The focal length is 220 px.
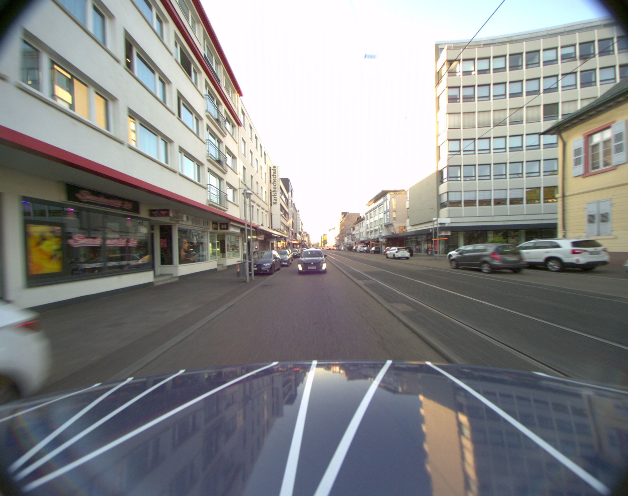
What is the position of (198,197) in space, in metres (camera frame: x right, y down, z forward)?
(-6.79, -3.06, 12.81)

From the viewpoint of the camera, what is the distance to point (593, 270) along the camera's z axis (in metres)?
11.2

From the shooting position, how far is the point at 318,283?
33.4ft

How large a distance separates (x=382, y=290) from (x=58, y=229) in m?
9.55

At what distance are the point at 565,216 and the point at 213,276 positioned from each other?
22791 millimetres

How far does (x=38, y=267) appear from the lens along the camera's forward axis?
540 centimetres

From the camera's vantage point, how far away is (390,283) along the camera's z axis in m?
9.26

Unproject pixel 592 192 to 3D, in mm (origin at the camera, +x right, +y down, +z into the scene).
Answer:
(16186, -3403, 12884)

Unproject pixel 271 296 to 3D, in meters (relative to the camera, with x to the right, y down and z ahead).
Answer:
(-1.53, 1.63, 7.79)

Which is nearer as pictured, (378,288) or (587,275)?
(378,288)

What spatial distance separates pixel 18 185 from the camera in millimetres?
5004

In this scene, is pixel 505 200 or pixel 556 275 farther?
pixel 505 200

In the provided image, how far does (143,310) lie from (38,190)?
3.76 metres

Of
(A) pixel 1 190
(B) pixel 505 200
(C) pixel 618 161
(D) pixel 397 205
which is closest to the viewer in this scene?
(A) pixel 1 190

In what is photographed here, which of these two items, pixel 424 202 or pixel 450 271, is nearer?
pixel 450 271

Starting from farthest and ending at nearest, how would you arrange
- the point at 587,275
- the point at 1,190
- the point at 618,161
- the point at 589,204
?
the point at 589,204, the point at 618,161, the point at 587,275, the point at 1,190

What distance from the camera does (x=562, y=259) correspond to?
10928 mm

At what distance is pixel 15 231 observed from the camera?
4952mm

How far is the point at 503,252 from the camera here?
35.0ft

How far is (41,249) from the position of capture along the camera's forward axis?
5.48m

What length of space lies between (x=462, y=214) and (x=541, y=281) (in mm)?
20372

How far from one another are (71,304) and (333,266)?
48.9 ft

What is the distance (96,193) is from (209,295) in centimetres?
447
